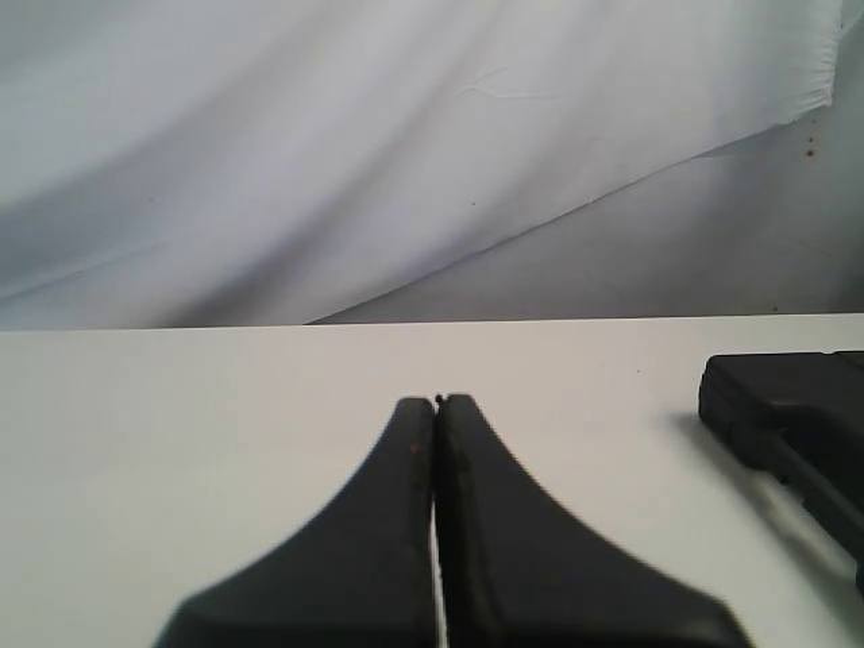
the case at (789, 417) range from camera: 47 cm
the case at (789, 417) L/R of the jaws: right
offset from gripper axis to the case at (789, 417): 25 cm to the right, then 17 cm down
